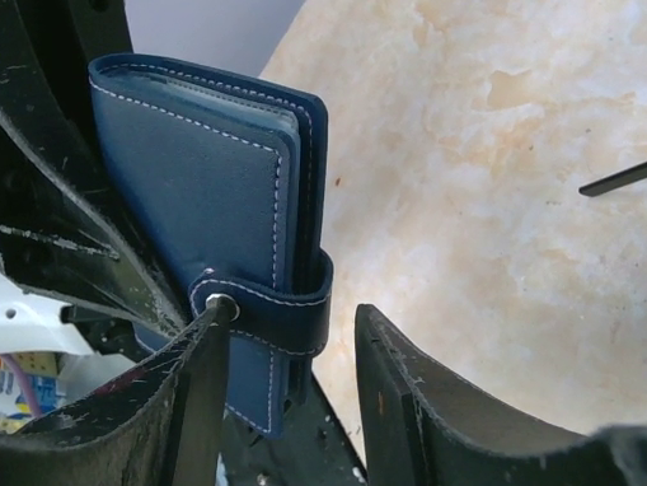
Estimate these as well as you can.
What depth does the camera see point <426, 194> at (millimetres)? 390
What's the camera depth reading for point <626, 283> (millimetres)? 275
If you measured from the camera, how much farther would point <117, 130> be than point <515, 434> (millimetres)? 83
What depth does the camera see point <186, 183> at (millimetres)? 145
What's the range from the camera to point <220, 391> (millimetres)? 121
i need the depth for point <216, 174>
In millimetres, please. 136
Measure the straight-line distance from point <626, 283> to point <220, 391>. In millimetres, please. 231
